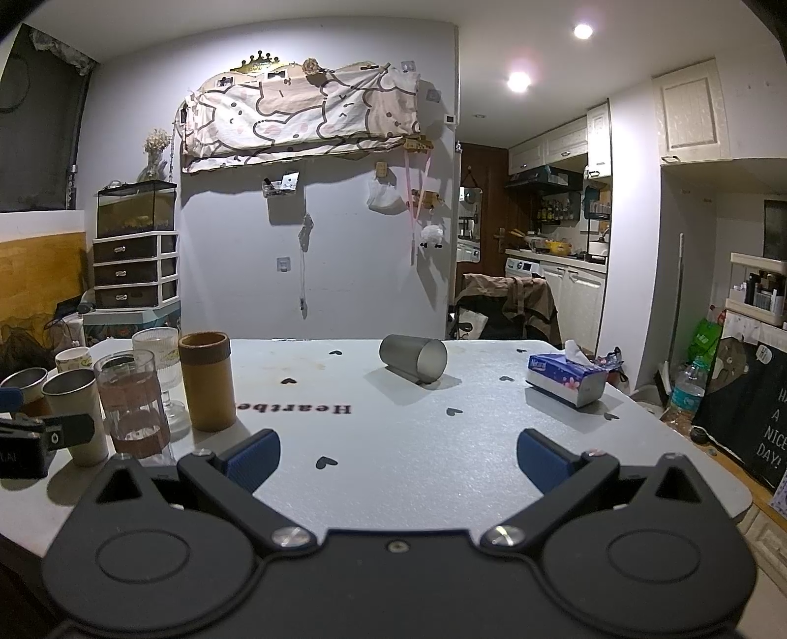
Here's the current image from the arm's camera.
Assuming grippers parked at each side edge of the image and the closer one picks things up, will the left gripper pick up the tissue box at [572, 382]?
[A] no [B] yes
A
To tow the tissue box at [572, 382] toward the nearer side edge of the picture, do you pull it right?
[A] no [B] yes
B
